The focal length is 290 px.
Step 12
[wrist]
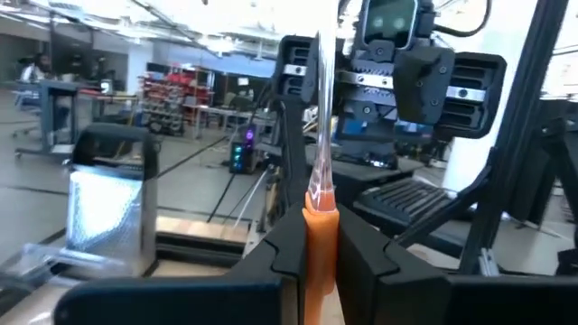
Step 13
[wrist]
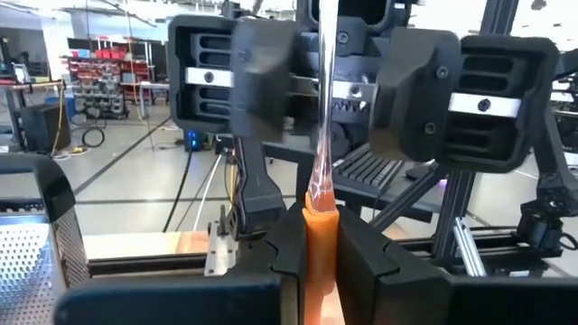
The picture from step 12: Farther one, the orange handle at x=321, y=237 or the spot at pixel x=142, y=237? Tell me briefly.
I think the spot at pixel x=142, y=237.
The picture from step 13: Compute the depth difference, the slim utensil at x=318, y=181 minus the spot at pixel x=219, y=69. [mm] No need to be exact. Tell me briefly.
That's about -77 millimeters.
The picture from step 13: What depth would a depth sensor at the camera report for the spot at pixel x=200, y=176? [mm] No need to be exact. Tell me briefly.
It's roughly 3280 millimeters from the lens.
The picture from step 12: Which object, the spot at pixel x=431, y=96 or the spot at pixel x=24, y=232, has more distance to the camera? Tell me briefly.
The spot at pixel x=24, y=232 is deeper.
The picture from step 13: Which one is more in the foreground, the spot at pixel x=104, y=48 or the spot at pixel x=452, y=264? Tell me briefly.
The spot at pixel x=452, y=264 is nearer.
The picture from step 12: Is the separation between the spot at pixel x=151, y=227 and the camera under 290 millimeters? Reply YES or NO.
NO
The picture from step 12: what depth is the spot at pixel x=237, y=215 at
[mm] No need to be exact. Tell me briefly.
Estimated at 2947 millimeters.
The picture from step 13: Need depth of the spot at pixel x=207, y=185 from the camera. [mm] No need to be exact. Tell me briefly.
Somewhere near 3043 millimeters.
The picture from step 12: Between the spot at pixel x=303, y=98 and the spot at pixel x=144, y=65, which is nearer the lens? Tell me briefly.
The closer one is the spot at pixel x=303, y=98.
